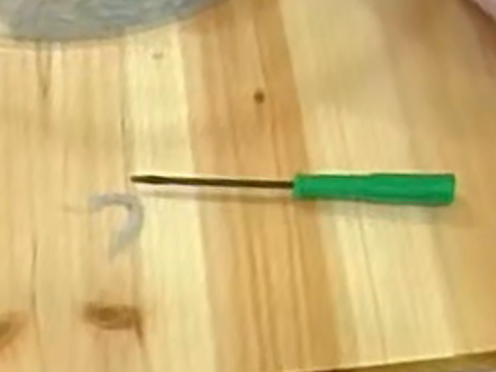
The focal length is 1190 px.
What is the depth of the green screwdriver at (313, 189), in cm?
36.5
